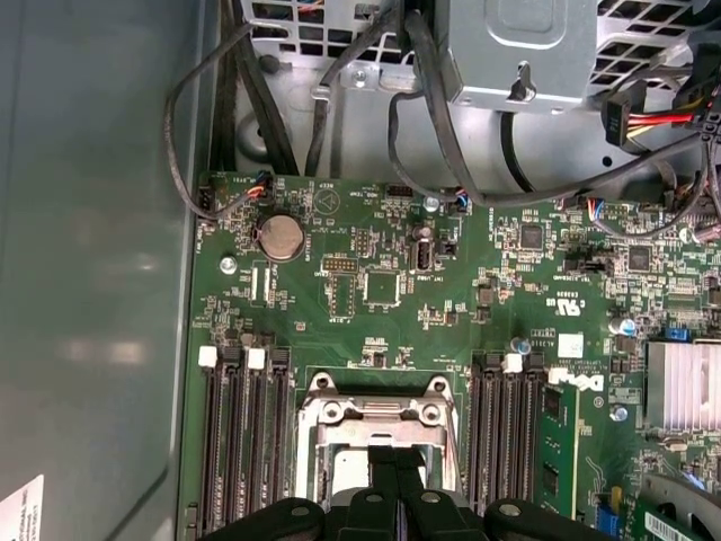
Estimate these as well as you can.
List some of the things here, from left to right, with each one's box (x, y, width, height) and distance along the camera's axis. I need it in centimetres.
green motherboard: [179, 177, 542, 362], 22.1 cm
black RAM slot: [199, 371, 24, 163], 20.1 cm
black cable: [208, 9, 30, 162], 22.4 cm
black RAM slot: [224, 367, 20, 156], 20.3 cm
black cable: [225, 0, 74, 176], 22.1 cm
black RAM slot: [246, 373, 21, 143], 20.3 cm
black RAM slot: [268, 372, 22, 132], 20.4 cm
black cable: [404, 10, 80, 195], 14.4 cm
black RAM slot: [468, 366, 14, 143], 21.3 cm
black RAM slot: [474, 373, 27, 141], 21.4 cm
black RAM slot: [496, 375, 26, 124], 21.2 cm
black cable: [500, 112, 35, 81], 22.6 cm
black RAM slot: [513, 373, 29, 127], 21.2 cm
black cable: [591, 144, 124, 96], 21.9 cm
silver heat sink: [647, 343, 74, 89], 21.3 cm

